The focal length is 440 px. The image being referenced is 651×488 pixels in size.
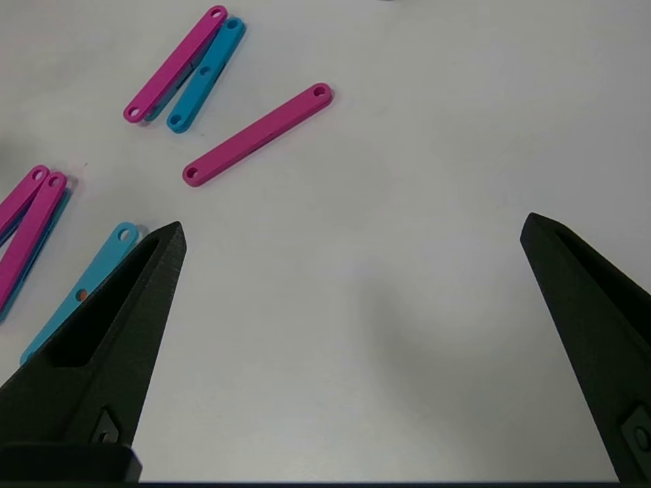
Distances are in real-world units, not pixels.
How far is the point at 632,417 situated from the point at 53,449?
9.6cm

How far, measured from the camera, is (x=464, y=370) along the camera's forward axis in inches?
9.51

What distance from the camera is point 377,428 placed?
0.239 m

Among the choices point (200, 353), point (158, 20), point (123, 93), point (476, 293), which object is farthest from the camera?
point (158, 20)

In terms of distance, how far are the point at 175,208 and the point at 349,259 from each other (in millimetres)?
138

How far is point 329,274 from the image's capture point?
28.0cm

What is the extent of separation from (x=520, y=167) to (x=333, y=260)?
0.437 feet

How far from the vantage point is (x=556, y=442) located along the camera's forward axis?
22.0 cm

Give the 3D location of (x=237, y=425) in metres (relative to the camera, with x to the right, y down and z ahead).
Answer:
(-0.051, 0.106, 0.255)

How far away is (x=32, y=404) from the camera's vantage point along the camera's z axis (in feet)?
0.230

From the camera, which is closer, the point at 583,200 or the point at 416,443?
the point at 416,443

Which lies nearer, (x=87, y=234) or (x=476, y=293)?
(x=476, y=293)

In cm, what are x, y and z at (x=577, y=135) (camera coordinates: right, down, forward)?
(16.1, -7.0, 28.3)

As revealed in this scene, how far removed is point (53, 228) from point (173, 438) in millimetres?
198

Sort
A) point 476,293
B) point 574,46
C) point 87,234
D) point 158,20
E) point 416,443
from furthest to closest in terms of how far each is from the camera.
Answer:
point 158,20 > point 87,234 > point 574,46 > point 476,293 > point 416,443

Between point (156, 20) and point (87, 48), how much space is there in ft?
0.242

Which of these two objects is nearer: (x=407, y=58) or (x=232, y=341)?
(x=232, y=341)

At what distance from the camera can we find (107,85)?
1.294 ft

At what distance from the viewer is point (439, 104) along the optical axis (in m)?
0.313

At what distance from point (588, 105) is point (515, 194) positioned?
82 millimetres

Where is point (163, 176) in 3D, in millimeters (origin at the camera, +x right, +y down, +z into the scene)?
(-126, -52, 340)

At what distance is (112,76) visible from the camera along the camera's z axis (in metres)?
0.397

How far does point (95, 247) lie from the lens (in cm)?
32.8
